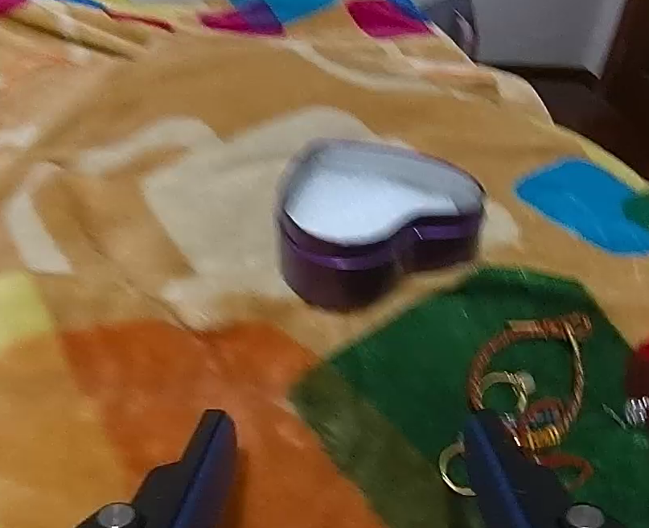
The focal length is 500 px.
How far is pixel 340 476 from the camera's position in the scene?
14.2 cm

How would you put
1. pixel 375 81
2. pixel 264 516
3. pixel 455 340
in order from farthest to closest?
pixel 375 81, pixel 455 340, pixel 264 516

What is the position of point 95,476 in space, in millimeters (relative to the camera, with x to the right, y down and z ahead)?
(-63, 56, 115)

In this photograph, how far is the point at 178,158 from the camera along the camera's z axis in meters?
0.29

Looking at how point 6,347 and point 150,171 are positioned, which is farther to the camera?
point 150,171

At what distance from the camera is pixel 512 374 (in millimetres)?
188

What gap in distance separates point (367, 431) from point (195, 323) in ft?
0.27

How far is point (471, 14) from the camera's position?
52.42 inches

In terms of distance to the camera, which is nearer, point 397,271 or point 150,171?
point 397,271

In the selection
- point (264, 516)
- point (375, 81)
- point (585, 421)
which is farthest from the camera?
point (375, 81)

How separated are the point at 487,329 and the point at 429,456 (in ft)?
0.23

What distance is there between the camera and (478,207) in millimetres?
222

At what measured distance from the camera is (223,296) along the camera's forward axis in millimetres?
214

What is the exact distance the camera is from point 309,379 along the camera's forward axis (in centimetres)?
18.5

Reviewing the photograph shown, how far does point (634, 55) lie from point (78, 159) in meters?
2.16

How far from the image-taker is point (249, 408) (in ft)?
0.51

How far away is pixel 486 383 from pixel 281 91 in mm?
244

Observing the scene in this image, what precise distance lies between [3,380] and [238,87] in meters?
0.26

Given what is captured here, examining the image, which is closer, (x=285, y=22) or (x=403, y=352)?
(x=403, y=352)

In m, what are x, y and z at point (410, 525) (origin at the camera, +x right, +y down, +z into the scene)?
(0.026, 0.080, 0.135)

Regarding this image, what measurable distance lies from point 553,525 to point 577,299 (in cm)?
16.4

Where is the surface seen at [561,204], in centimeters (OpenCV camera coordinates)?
(14.9, -3.9, 28.6)

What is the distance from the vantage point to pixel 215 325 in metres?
0.20
